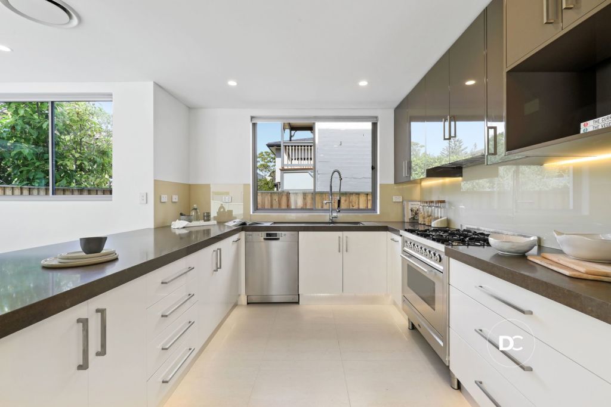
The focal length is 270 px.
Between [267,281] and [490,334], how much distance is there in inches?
88.2

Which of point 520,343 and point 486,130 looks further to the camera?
point 486,130

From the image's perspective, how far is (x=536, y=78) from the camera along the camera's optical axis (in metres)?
1.38

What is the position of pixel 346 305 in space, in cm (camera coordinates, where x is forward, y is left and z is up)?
(305, -47, -118)

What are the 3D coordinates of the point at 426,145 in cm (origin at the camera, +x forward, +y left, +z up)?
(254, -117, 56)

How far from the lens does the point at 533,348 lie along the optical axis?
1.02 m

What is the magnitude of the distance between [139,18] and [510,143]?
240 centimetres

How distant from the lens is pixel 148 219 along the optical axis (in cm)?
278

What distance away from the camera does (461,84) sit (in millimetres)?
1916

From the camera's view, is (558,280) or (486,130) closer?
(558,280)

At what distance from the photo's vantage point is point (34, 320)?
2.47 ft

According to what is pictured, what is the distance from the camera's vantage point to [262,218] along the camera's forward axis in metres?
3.58

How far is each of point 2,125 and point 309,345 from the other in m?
3.94

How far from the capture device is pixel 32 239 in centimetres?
283

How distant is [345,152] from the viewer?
3.66 metres

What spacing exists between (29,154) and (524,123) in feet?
14.4

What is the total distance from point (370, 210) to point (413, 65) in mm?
1893

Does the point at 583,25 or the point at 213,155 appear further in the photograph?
the point at 213,155

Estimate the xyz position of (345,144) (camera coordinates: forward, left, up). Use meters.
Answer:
(3.65, -0.56, 0.81)

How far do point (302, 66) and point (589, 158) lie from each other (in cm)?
208

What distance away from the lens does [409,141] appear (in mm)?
2979

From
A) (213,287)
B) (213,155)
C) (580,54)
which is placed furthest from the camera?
(213,155)

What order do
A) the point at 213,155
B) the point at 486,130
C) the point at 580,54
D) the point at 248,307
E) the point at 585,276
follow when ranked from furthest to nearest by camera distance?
the point at 213,155, the point at 248,307, the point at 486,130, the point at 580,54, the point at 585,276
